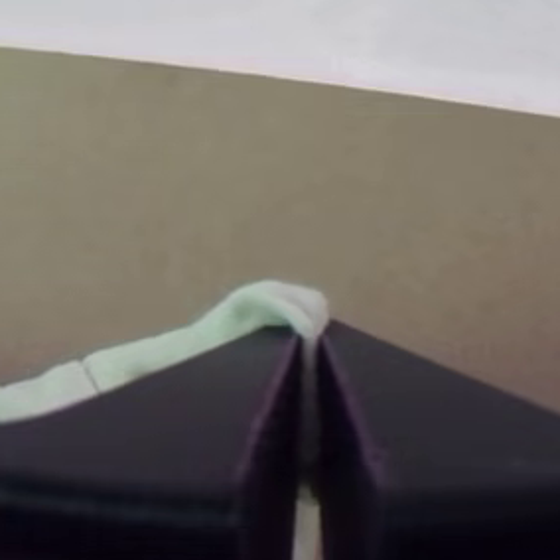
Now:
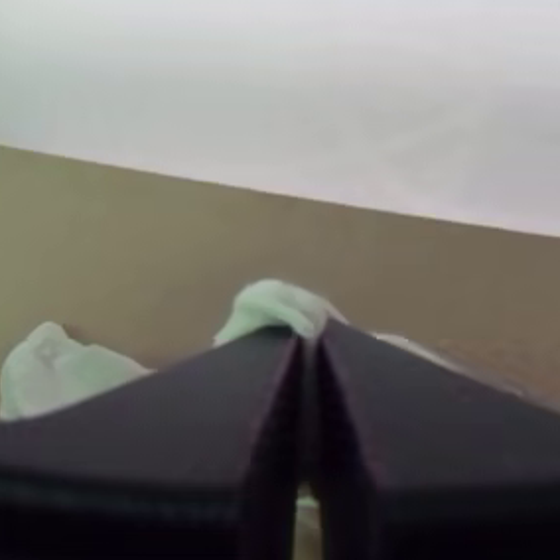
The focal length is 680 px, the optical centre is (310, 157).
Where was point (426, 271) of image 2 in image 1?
[371, 170]
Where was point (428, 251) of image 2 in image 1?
[371, 139]
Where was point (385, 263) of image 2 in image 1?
[310, 159]
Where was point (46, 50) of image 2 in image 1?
out of view
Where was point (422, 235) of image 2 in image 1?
[361, 116]
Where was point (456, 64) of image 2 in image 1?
out of view
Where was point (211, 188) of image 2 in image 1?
[69, 61]
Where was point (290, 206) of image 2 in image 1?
[174, 79]
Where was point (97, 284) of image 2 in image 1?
out of view
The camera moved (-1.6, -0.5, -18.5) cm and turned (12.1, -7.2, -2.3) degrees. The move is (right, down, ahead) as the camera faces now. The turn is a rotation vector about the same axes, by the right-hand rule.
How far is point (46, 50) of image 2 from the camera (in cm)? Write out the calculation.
Match in image 1: out of view, so can't triangulate
Depth ~ 72.3 cm
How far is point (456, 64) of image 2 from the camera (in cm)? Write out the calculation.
Match in image 1: out of view, so can't triangulate
Depth ~ 56.3 cm
